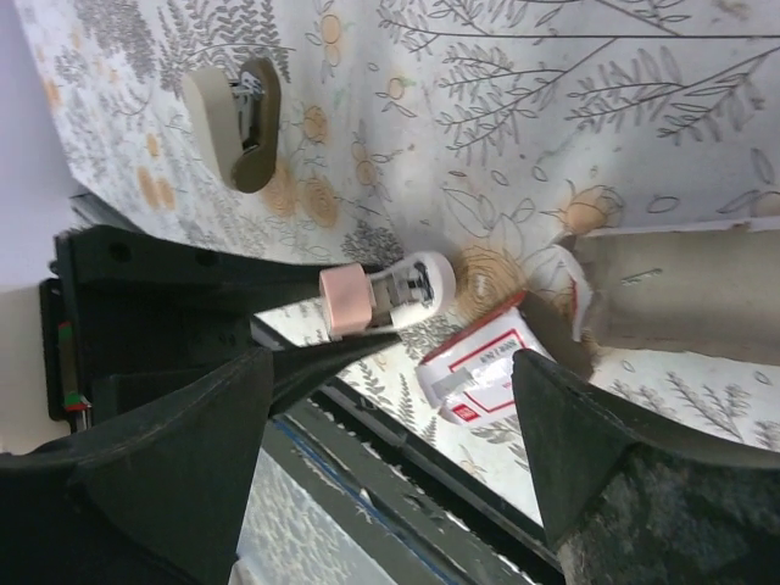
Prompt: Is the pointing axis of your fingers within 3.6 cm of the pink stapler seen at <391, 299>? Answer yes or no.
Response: Yes

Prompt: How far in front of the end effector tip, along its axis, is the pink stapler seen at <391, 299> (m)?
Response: 0.044 m

